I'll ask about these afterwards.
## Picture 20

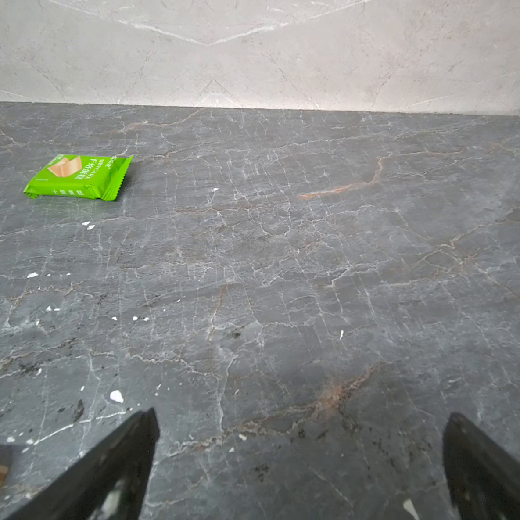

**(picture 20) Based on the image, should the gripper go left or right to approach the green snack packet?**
Left.

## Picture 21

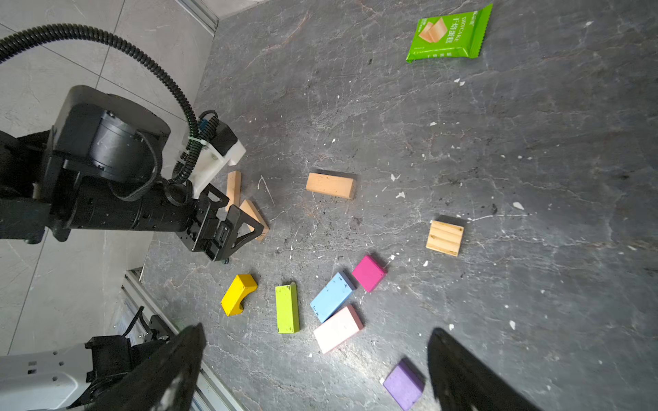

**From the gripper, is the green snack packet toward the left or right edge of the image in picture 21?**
Right.

